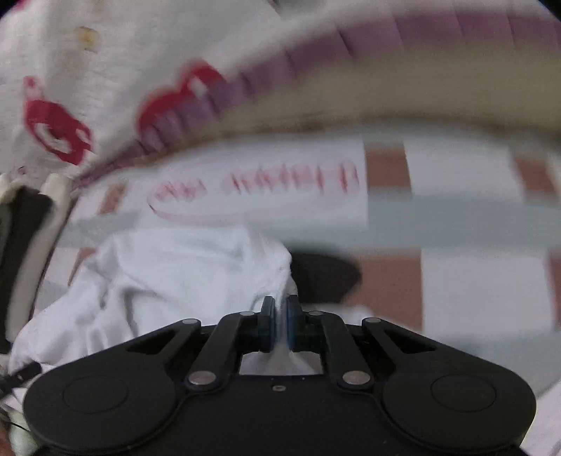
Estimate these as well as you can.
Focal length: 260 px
How far from the camera would you say the point at (357, 111) is? Answer in centimeters.
Answer: 27.5 cm
Estimate depth: the point at (492, 226). Answer in centimeters.
Answer: 18.0 cm
Need depth of the point at (325, 34) from the camera. Answer in centimeters.
Answer: 19.5 cm
